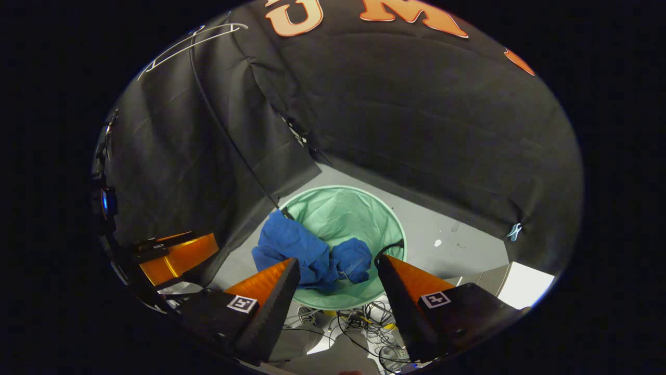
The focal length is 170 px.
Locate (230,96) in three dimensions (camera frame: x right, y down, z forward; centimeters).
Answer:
(-54.2, -55.4, 59.5)

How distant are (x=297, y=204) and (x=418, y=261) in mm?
709

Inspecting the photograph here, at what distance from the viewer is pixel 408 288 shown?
0.285 ft

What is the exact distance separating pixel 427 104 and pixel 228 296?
68.8cm

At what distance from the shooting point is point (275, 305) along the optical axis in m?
0.076

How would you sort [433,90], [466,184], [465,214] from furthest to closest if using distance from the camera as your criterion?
[465,214] > [466,184] > [433,90]

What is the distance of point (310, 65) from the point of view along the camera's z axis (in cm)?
51.7

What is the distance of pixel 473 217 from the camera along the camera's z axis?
0.723m

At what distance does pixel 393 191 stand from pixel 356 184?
0.709ft

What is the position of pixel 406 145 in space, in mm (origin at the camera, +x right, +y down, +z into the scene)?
(301, -222, 638)

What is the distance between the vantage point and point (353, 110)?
633mm

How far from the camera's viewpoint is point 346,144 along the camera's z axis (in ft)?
2.664

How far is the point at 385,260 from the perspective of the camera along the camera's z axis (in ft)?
0.464

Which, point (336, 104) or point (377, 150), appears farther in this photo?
point (377, 150)

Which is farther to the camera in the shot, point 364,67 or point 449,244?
point 449,244

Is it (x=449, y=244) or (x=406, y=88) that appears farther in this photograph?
(x=449, y=244)

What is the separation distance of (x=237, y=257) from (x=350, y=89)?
1.212 meters

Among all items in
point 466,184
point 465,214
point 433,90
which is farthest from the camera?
point 465,214

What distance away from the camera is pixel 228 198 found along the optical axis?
0.826 meters

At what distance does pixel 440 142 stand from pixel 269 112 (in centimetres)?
82.8

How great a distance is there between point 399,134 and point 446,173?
290 millimetres

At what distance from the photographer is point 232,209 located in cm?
88.2

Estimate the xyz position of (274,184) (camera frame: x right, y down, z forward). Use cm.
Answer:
(-34.4, -4.2, 90.0)
